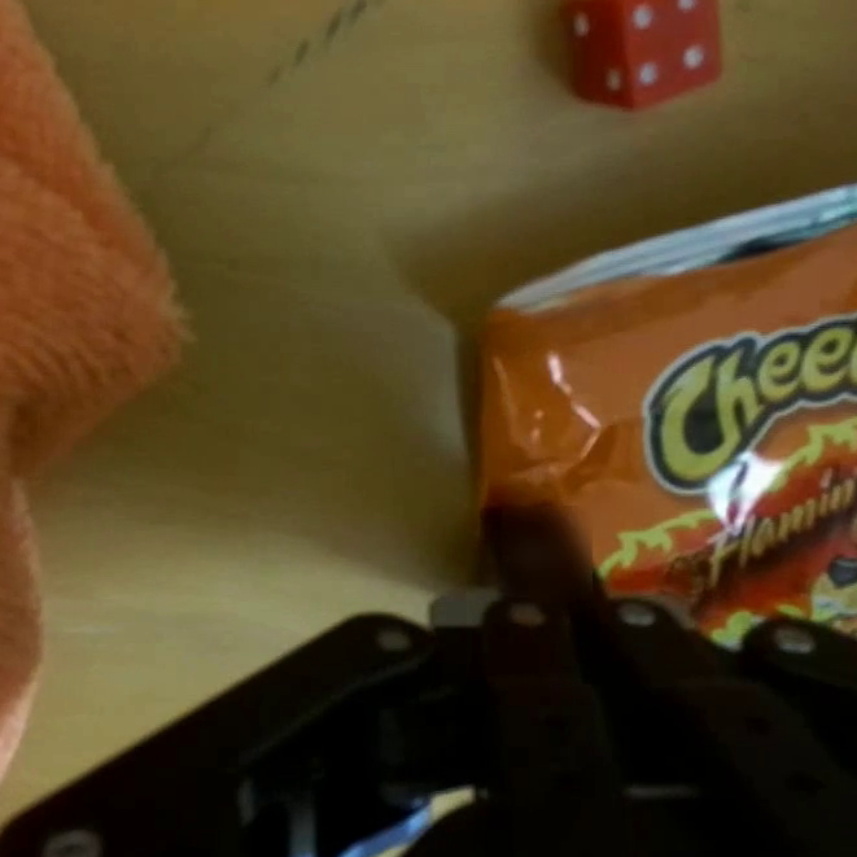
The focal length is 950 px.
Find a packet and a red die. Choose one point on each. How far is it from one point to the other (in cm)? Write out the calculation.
Packet: at (829, 397), depth ≈ 15.2 cm
Red die: at (645, 40), depth ≈ 13.0 cm
Offset in the image plane ≈ 5.9 cm
Depth offset = 15.2 - 13.0 = 2.2 cm
Total distance = √(offset in the image plane² + depth offset²) = √(5.9² + 2.2²) = 6.3 cm
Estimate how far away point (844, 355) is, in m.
0.15
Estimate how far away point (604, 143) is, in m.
0.15
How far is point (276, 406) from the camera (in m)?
0.15
